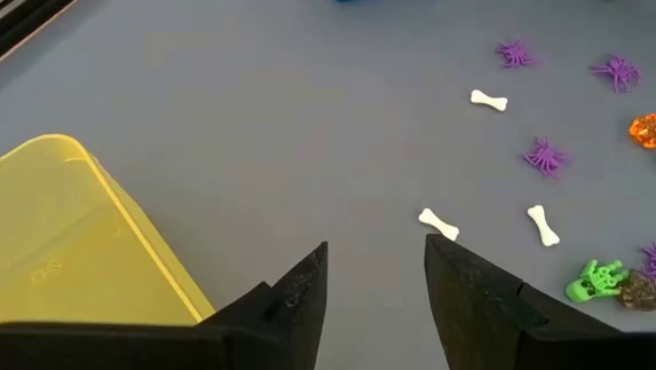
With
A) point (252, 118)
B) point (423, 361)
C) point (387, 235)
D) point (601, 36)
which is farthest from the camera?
point (601, 36)

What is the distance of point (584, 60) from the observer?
0.900ft

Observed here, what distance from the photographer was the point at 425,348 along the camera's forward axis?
20.1 cm

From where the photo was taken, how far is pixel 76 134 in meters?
0.250

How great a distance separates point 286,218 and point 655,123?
257 millimetres

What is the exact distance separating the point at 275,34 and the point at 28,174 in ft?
0.601

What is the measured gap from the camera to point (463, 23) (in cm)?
28.7

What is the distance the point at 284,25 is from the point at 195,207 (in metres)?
0.155

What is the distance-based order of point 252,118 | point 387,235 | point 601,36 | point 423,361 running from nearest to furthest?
point 423,361 → point 387,235 → point 252,118 → point 601,36

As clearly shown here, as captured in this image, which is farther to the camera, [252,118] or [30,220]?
[252,118]

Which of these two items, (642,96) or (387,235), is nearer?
(387,235)

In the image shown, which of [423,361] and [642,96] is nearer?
[423,361]

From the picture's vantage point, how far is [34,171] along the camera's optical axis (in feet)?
0.592

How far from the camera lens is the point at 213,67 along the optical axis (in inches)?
10.67

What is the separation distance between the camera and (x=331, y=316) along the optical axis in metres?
0.207

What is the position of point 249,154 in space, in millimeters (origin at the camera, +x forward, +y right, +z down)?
(245, -52, -20)

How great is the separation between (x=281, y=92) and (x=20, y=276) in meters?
0.193

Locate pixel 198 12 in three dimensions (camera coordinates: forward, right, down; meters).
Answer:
(0.291, -0.101, -0.136)

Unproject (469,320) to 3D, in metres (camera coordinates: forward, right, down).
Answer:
(0.073, 0.028, 0.027)

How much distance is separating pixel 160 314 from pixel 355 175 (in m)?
0.140

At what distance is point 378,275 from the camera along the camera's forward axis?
0.707ft

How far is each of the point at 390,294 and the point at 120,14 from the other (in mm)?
290

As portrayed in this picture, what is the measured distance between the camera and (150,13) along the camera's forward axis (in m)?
0.290
